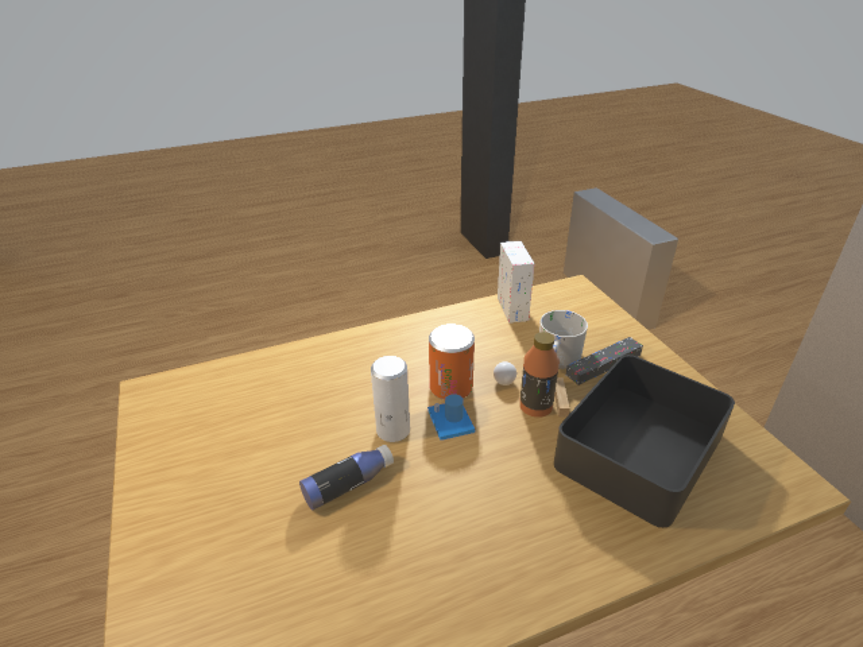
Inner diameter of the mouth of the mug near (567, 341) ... 7.8cm
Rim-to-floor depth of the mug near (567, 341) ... 6.9cm
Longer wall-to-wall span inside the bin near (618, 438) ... 22.1cm
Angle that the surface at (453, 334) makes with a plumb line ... 90°
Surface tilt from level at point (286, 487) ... 0°
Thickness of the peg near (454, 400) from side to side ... 2.8cm
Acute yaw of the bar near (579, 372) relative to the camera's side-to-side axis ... 32°
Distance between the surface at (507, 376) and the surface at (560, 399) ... 9.4cm
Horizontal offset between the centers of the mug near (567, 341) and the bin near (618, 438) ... 24.3cm
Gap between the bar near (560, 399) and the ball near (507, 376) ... 6.2cm
